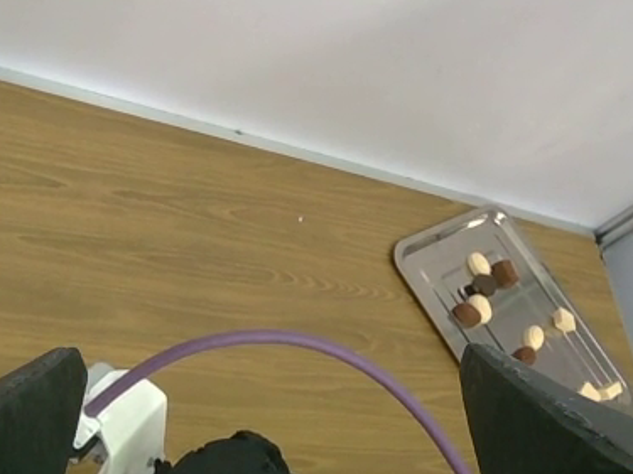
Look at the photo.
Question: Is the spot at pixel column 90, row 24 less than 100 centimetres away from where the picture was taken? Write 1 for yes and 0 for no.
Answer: 1

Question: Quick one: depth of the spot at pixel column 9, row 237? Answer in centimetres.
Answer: The camera is 62 centimetres from the spot at pixel column 9, row 237.

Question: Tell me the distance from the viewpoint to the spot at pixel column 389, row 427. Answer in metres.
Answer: Somewhere near 0.72 metres.

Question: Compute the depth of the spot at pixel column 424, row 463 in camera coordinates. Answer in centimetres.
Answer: It's roughly 72 centimetres from the lens.

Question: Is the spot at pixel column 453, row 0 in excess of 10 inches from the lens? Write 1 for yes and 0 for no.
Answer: 1

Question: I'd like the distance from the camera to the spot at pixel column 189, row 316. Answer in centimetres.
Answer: Its depth is about 67 centimetres.

